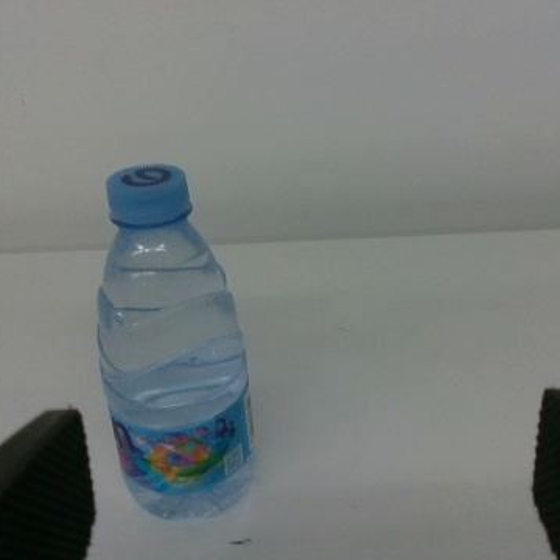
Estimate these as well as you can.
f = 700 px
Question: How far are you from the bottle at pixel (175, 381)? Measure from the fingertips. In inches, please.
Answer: I'd put it at 7.1 inches.

